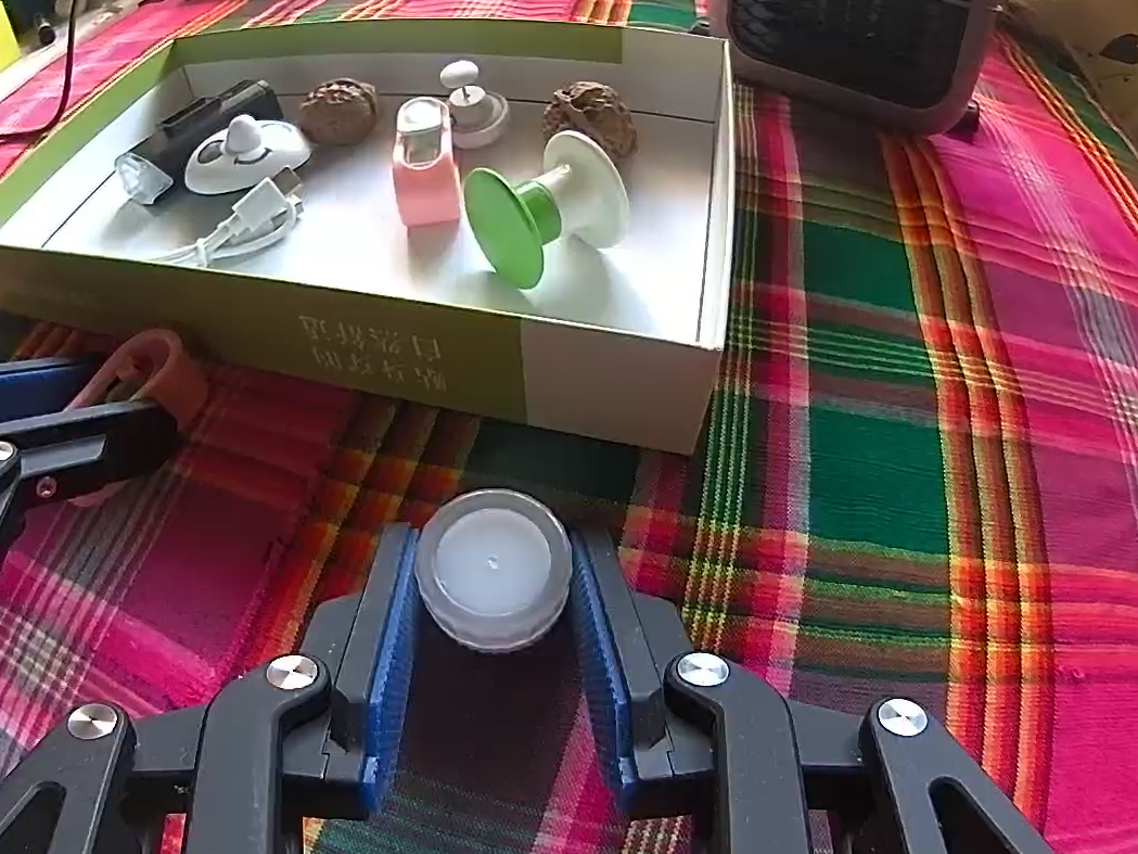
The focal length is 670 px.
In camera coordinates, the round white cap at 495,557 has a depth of 11 centimetres.
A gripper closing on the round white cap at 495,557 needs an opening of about 3 centimetres.
